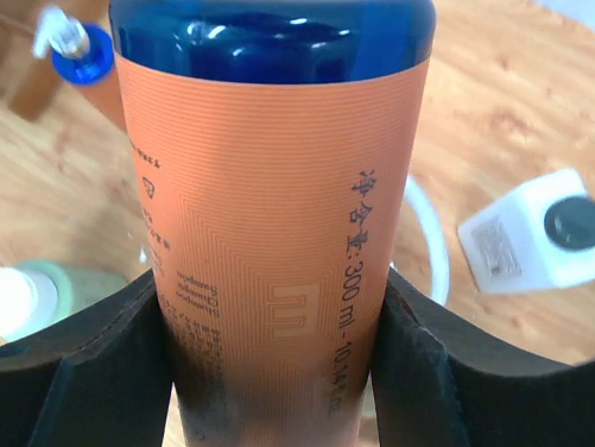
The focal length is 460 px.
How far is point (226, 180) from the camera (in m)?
0.072
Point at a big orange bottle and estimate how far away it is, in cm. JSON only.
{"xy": [271, 79], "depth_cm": 6.3}
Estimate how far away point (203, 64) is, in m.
0.063
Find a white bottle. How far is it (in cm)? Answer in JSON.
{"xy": [540, 239], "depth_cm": 30.9}
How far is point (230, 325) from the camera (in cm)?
8.8
